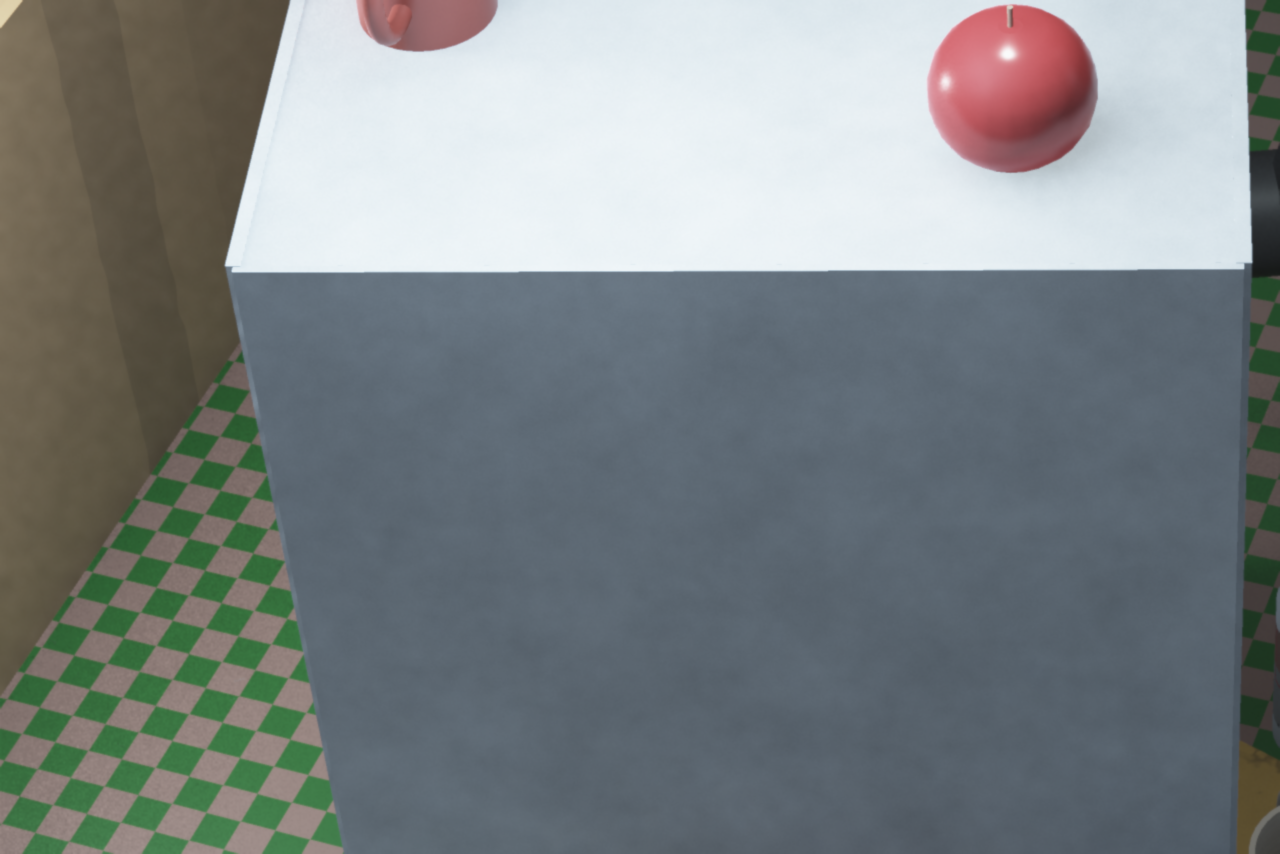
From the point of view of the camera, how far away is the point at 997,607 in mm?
1870

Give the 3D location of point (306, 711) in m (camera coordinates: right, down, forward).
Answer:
(-0.187, 0.160, 2.289)

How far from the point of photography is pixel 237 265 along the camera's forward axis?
1.772 m

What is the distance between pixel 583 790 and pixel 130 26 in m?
0.575

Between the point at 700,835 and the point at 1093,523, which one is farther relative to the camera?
the point at 700,835

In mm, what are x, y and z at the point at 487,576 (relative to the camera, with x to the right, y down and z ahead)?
(-71, 69, 1886)

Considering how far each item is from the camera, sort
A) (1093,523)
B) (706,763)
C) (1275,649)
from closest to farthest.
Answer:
(1093,523) → (706,763) → (1275,649)

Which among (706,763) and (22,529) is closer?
(706,763)

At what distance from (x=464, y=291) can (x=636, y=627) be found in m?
0.217

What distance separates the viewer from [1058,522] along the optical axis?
6.001 ft

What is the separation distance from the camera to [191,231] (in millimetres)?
2427

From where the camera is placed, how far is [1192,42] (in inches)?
72.05

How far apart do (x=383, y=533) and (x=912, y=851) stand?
32.0 cm

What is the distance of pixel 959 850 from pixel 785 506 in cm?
24.6

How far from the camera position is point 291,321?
1.786 meters

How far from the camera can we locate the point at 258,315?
1.786 metres

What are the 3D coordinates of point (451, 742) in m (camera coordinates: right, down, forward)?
(-0.091, 0.152, 1.968)

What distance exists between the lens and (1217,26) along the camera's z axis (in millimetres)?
1837

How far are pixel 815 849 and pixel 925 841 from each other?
0.179ft

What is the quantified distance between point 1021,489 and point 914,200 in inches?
5.71

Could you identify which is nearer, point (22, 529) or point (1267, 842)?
point (1267, 842)

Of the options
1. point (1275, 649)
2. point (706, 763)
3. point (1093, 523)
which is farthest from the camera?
point (1275, 649)

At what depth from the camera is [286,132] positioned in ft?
6.027
